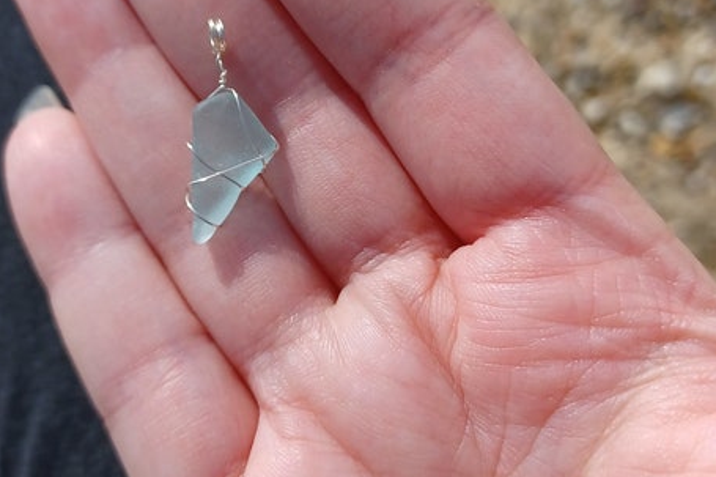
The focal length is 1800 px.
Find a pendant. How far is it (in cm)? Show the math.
Location: (222, 150)
Edges: (206, 241), (222, 24)
Span in pixels = sqrt((222 - 206)**2 + (241 - 24)**2) = 218 px
True span ~ 2.8 cm
Distance = focal length * true span / span in pixels = 1800 * 2.8 / 218 = 23.1 cm
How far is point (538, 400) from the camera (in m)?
0.207
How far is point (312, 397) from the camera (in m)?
0.220
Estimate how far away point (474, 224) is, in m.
0.221
